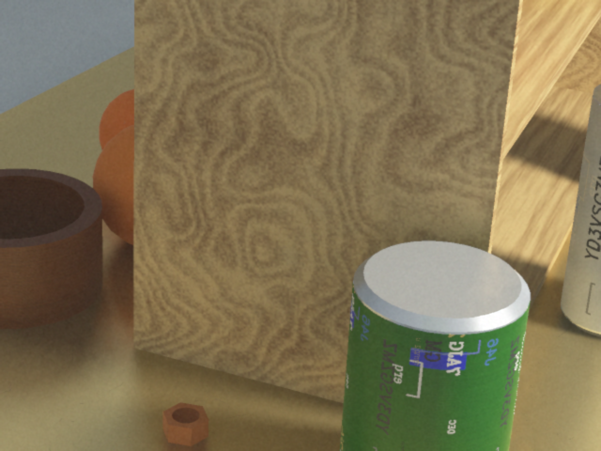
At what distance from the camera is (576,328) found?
802 millimetres

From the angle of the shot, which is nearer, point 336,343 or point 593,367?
point 336,343

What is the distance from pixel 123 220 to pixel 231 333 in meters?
0.124

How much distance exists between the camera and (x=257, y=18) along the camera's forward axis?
2.153 feet

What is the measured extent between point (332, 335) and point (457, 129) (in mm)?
129

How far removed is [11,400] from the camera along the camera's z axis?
2.339ft

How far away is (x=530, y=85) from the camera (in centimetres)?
71.5

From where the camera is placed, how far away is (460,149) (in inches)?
25.43

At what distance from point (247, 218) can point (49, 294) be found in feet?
0.431

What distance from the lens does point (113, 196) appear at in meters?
0.822

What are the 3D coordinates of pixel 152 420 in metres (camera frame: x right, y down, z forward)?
(-0.071, 0.093, 0.704)

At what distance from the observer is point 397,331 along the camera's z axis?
0.591 m

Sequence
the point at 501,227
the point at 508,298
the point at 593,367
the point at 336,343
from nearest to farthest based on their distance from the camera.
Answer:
the point at 508,298 → the point at 336,343 → the point at 593,367 → the point at 501,227

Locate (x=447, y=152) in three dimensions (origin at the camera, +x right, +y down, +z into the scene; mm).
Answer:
(65, -32, 649)

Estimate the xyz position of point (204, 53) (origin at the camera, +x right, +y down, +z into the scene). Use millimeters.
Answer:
(-44, -79, 674)

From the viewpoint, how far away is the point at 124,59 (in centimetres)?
112.6

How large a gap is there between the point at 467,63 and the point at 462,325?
11.7 cm

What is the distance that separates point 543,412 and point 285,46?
0.225 metres

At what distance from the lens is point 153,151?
0.706 meters

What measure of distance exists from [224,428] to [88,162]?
1.015ft

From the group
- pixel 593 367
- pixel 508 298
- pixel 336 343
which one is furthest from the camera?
pixel 593 367

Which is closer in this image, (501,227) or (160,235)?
(160,235)
